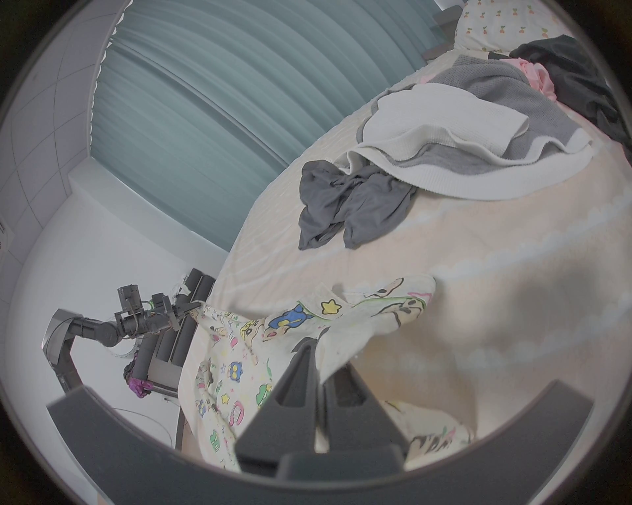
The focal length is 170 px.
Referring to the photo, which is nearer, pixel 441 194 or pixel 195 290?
pixel 441 194

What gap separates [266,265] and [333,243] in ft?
0.757

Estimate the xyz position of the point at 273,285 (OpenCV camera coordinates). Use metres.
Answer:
(-0.091, 0.069, 0.355)

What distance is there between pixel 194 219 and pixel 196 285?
2.734ft

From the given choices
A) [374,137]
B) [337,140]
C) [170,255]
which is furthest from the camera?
[170,255]

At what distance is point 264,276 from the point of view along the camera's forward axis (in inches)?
16.22

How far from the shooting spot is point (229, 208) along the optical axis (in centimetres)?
172.4

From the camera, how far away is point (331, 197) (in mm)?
246

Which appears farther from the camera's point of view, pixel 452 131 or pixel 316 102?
pixel 316 102

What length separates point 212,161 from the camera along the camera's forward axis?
1.287 metres

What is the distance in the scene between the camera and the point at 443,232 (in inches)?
5.87

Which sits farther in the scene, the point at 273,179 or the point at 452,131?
the point at 273,179

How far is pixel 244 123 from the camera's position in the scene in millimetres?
1046

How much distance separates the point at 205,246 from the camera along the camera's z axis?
2.115 meters

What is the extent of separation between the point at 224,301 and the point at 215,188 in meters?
1.438

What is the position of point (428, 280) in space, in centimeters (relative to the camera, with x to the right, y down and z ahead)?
(9.6, 2.3, 12.7)

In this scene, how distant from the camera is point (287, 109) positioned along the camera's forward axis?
978 millimetres

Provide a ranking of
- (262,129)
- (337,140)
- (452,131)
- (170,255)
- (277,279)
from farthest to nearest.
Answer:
(170,255) → (262,129) → (337,140) → (277,279) → (452,131)

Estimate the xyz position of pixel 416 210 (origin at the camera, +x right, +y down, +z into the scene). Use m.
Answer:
(0.123, -0.052, 0.187)

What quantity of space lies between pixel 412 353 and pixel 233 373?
302 mm

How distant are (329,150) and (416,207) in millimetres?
564

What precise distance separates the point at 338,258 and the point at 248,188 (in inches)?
61.74

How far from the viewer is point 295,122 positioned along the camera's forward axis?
105.3cm
